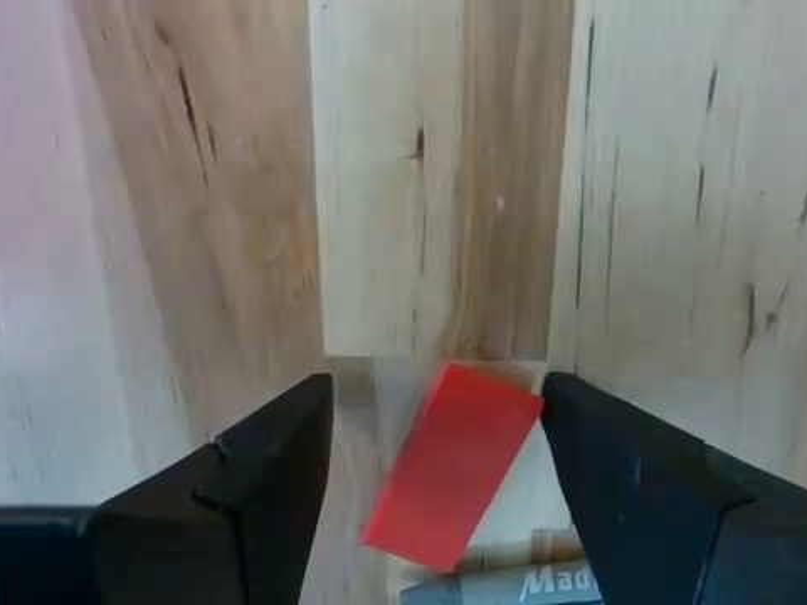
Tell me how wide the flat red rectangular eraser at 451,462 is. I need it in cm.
2.0cm
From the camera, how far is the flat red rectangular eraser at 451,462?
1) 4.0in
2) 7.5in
1
